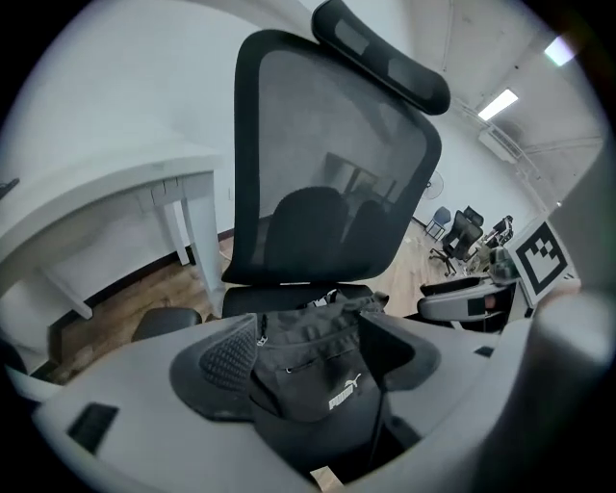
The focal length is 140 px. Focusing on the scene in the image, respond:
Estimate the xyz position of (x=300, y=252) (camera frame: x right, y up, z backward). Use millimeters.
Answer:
(-18, -20, -331)

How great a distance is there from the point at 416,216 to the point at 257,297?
4239 mm

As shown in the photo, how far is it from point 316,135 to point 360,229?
0.763 ft

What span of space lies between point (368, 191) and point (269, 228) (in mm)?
233

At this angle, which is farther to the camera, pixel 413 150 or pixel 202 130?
pixel 202 130

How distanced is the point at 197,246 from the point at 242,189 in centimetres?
14.6

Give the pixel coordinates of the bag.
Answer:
(318, 386)

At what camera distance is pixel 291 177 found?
24.5 cm

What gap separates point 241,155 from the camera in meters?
0.20

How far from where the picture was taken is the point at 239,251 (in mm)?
290

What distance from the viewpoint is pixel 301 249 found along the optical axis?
0.33m

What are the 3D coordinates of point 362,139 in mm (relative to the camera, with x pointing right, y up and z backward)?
(108, 211, -246)

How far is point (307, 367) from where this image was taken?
251mm

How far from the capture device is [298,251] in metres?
0.33

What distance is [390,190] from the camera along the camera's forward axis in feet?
1.06

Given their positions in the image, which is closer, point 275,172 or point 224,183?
point 275,172

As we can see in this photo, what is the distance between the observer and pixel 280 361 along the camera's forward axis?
9.80 inches

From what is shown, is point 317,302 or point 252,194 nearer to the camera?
point 252,194
